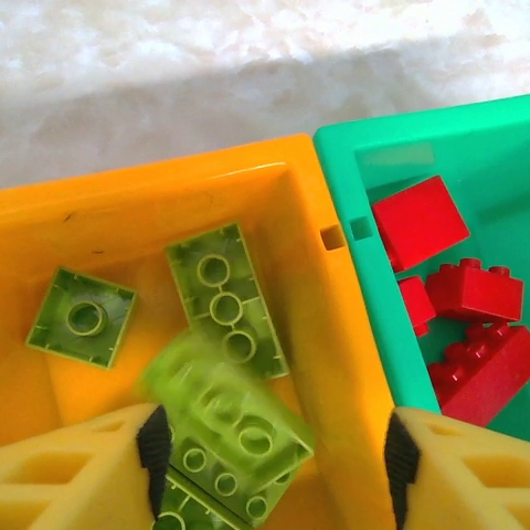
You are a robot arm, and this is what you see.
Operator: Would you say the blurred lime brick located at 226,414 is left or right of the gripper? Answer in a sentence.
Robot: Relative to the gripper, the blurred lime brick located at 226,414 is on the left.
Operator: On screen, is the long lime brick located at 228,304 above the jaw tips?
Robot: Yes.
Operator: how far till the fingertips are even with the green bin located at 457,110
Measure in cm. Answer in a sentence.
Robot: Along the gripper's pointing direction, the green bin located at 457,110 lies ahead of the fingertips by 9.2 cm.
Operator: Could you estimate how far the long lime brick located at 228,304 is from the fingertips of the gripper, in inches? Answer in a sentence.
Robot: The long lime brick located at 228,304 sits 3.5 in from the gripper's fingertips.
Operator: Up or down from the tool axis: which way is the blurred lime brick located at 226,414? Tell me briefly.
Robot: It's down.
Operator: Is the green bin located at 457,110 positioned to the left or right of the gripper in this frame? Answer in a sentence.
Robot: To bring the tool in line with the green bin located at 457,110, nudge it right.
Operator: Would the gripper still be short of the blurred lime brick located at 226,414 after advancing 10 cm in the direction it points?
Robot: No.
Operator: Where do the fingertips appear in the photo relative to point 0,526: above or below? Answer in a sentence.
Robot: In the photo, the fingertips are above point 0,526.
